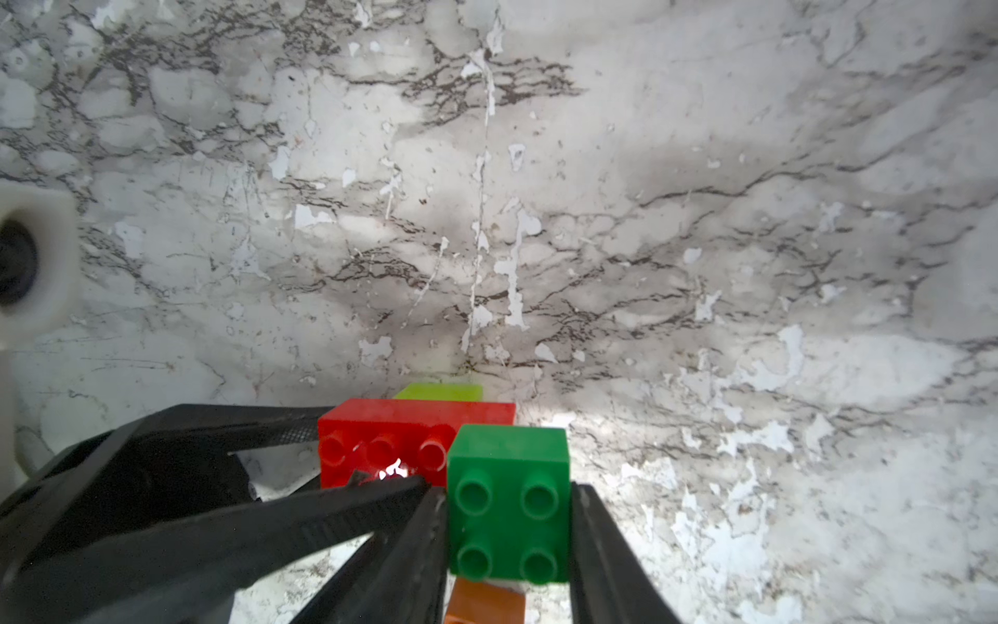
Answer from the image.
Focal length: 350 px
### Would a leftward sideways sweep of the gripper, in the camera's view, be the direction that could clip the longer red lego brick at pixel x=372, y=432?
Yes

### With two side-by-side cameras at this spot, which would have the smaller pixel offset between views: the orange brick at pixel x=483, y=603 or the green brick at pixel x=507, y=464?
The orange brick

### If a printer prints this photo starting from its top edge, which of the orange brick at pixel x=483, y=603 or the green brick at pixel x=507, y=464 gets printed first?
The green brick

